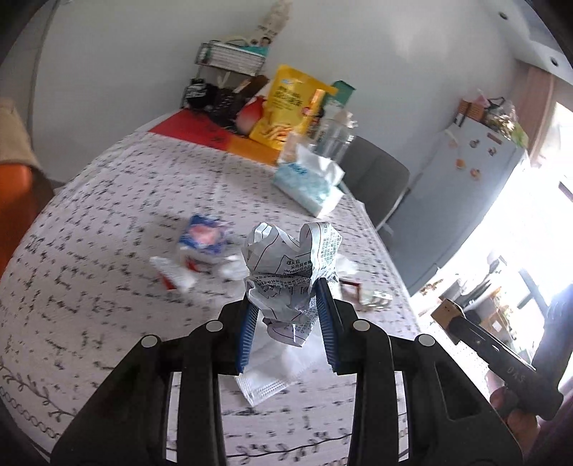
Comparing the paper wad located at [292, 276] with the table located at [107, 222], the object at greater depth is the table.
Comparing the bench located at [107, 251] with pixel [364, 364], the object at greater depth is the bench located at [107, 251].
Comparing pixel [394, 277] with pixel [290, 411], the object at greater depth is pixel [394, 277].
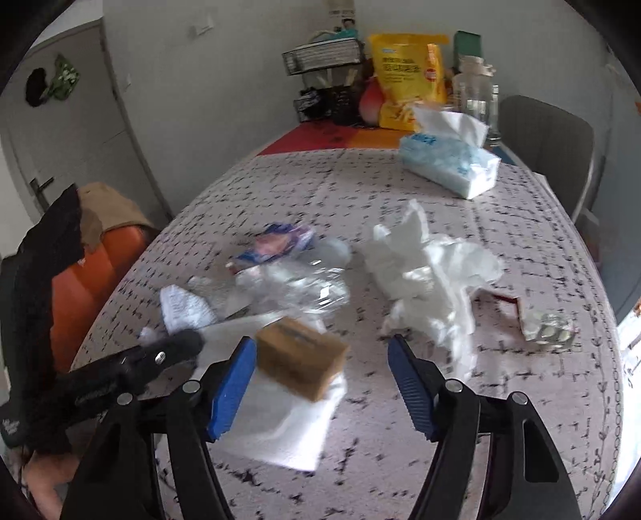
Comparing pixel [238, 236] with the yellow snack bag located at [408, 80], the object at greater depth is the yellow snack bag located at [408, 80].
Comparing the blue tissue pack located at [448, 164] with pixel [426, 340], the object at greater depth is the blue tissue pack located at [448, 164].
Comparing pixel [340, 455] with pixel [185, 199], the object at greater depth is pixel [185, 199].
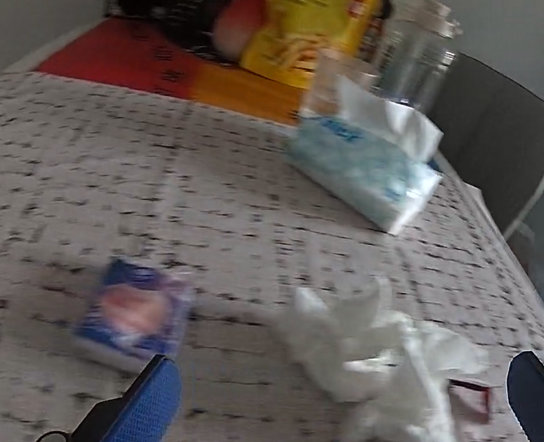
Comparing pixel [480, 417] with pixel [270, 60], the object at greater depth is pixel [270, 60].
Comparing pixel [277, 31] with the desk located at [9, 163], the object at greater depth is pixel [277, 31].
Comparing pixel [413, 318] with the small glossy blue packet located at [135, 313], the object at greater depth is pixel [413, 318].
